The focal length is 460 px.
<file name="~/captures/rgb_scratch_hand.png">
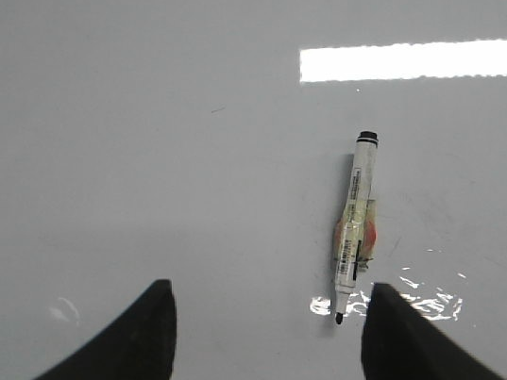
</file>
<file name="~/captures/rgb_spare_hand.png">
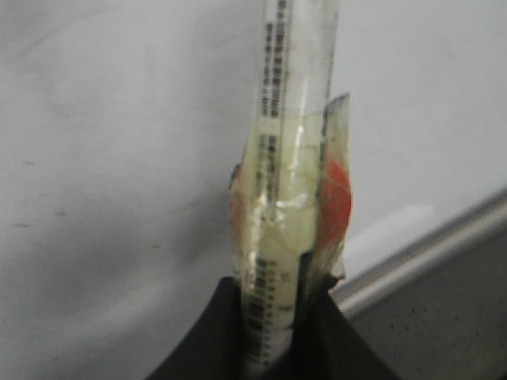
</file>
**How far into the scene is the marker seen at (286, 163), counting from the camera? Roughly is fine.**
8 centimeters or so.

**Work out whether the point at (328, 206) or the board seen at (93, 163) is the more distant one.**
Looks like the board seen at (93, 163).

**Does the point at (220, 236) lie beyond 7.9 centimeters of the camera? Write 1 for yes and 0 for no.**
1

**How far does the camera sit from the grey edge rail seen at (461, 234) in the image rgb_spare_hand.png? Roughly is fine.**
I'd estimate 21 centimeters.

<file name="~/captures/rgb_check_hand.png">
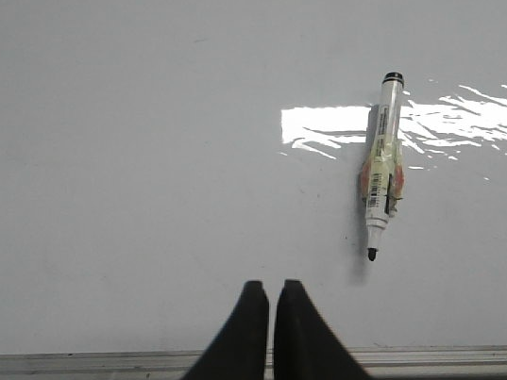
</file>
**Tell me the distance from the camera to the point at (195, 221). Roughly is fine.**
Depth: 32 centimeters.

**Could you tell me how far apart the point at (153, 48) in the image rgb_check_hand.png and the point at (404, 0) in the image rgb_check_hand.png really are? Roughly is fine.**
Looks like 21 centimeters.

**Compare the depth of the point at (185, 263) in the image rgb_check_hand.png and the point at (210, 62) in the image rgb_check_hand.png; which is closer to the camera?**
the point at (185, 263) in the image rgb_check_hand.png

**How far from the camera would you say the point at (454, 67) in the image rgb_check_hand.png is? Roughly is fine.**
I'd say 36 centimeters.

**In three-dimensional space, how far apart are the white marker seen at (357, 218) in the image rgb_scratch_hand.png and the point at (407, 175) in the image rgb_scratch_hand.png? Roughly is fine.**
It's about 6 centimeters.

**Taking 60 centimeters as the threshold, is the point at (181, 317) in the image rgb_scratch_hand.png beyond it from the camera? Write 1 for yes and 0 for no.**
0

